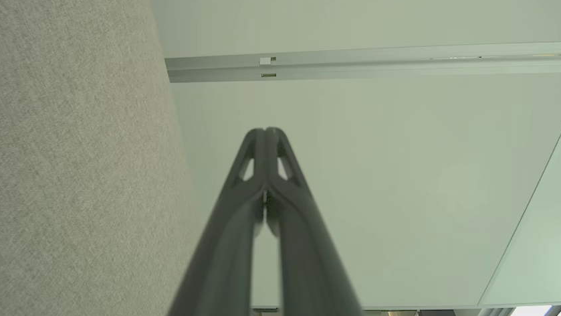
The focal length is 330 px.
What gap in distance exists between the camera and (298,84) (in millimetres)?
710

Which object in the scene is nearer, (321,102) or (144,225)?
(144,225)

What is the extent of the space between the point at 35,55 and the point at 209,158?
67.5 centimetres

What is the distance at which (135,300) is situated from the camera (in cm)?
29.3

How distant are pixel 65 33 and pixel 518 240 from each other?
115.6 cm

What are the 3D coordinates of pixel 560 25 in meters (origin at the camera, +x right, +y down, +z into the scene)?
(0.531, -0.250, 0.611)

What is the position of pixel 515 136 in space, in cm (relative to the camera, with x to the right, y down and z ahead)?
(53.8, -4.9, 77.2)

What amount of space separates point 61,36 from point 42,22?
0.68 inches

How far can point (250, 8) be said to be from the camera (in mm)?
603

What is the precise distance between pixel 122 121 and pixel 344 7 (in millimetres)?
489

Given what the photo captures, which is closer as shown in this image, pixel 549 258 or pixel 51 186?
pixel 51 186

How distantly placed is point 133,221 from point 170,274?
0.400 ft

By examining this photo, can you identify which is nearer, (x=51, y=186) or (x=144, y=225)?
(x=51, y=186)

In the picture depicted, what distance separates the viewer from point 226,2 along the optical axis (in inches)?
23.53

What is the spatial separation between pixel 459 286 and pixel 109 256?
1.12m

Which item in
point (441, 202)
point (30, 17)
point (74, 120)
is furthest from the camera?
point (441, 202)

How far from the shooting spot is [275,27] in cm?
62.9

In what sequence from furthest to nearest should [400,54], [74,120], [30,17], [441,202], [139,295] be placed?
1. [441,202]
2. [400,54]
3. [139,295]
4. [74,120]
5. [30,17]

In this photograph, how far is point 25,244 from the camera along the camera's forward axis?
166mm

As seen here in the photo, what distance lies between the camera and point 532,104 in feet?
2.37

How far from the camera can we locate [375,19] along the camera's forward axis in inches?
24.04

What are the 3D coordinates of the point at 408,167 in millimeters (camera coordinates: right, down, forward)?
(311, 22, 826)

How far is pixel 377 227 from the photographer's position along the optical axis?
3.084 feet
